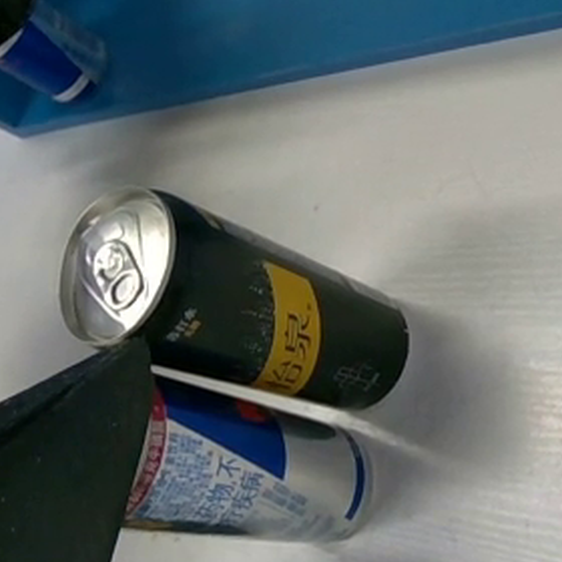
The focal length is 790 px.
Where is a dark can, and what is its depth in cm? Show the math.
Pixel: (223, 304)
Endpoints: (213, 377), (257, 237)
Span in the image = √((257 − 213)² + (377 − 237)²) = 147 px
Physical span ≈ 5.1 cm
Depth = focal length × physical span ÷ span in the image = 790 × 5.1 ÷ 147 = 27.4 cm
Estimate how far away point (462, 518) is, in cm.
31.8
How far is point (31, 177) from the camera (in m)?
0.570
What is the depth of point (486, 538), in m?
0.311
